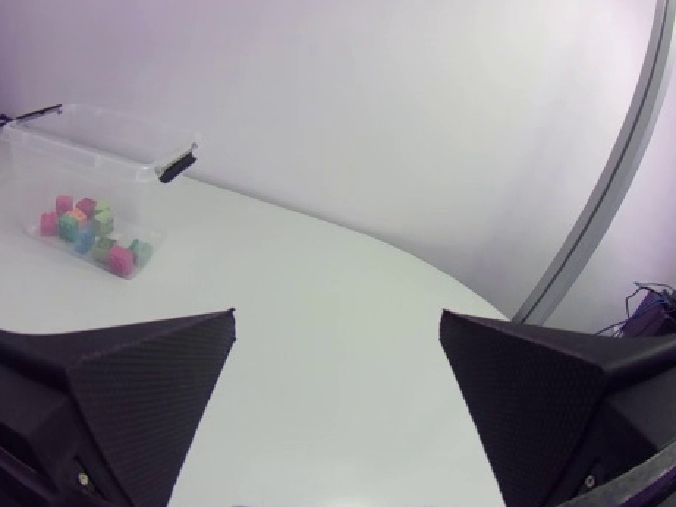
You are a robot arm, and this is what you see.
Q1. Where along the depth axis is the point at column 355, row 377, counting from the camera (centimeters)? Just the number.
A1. 41.2

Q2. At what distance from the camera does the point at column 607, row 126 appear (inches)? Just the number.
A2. 25.5

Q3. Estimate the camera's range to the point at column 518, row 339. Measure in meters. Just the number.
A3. 0.063

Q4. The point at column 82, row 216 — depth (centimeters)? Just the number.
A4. 33.9

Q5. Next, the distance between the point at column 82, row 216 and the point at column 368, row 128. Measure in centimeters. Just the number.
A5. 57.4

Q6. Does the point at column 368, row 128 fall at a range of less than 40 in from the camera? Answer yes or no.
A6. yes

